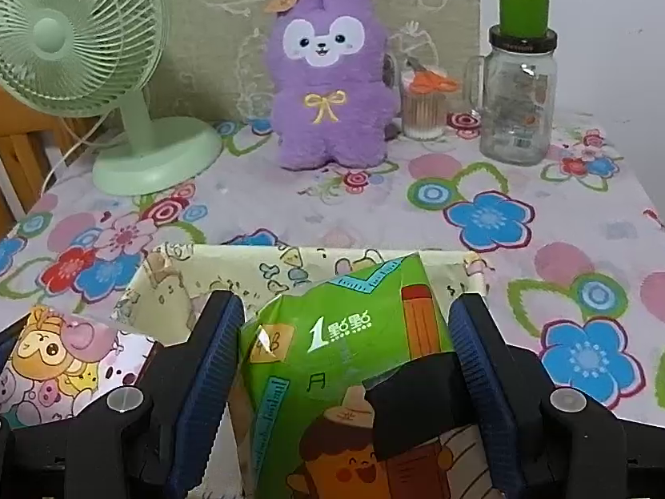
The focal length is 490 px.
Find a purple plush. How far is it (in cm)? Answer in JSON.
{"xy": [325, 55], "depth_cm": 51.3}
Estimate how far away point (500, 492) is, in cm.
7.3
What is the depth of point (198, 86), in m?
0.655
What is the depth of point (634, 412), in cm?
25.0
